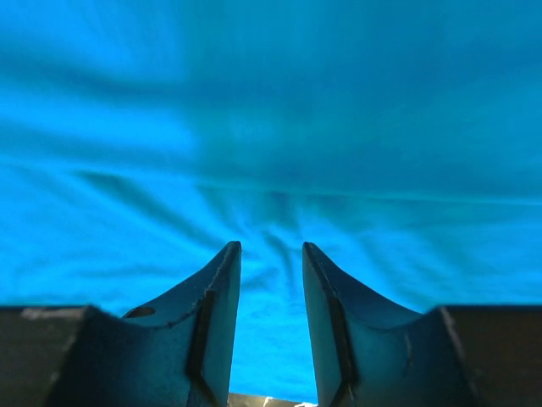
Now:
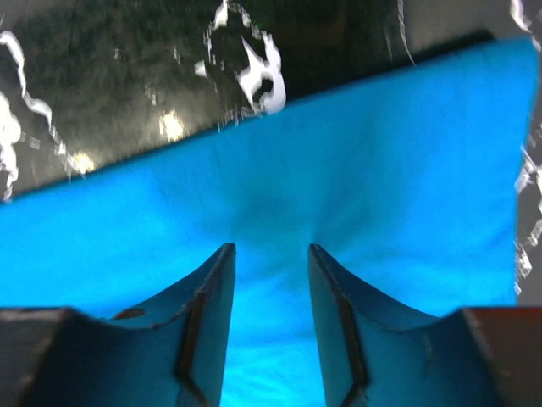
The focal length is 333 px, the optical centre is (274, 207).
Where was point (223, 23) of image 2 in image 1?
out of view
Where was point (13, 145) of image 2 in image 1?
out of view
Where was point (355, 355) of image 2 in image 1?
on the gripper
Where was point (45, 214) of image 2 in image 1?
out of view
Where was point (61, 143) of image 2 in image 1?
out of view
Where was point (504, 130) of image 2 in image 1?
out of view
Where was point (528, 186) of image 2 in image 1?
out of view
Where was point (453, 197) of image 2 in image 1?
out of view
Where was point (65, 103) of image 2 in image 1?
out of view
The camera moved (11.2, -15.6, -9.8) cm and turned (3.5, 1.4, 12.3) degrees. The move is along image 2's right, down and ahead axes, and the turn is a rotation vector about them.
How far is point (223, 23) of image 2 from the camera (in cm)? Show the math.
Match in image 1: out of view, so can't triangulate
Estimated depth ≈ 10.9 cm
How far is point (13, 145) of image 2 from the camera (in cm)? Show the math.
Match in image 1: out of view, so can't triangulate
Estimated depth ≈ 13.7 cm
